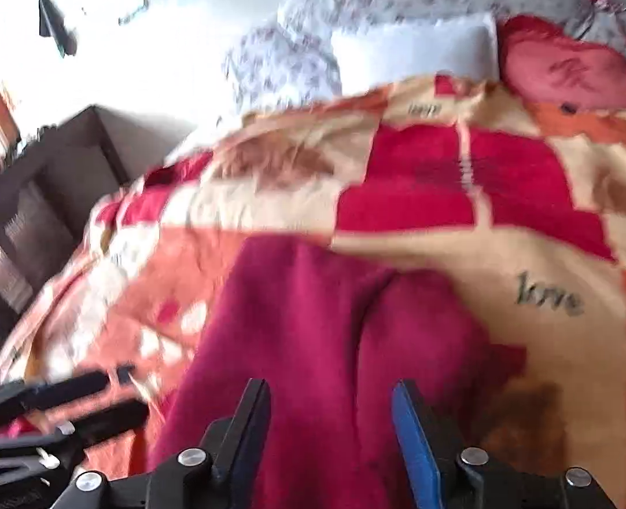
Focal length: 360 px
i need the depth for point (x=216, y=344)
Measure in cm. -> 22.3
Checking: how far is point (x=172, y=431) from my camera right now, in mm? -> 181
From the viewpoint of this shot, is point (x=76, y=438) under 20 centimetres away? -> Yep.
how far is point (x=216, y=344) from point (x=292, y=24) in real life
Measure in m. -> 0.965
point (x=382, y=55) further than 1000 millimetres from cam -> Nope.
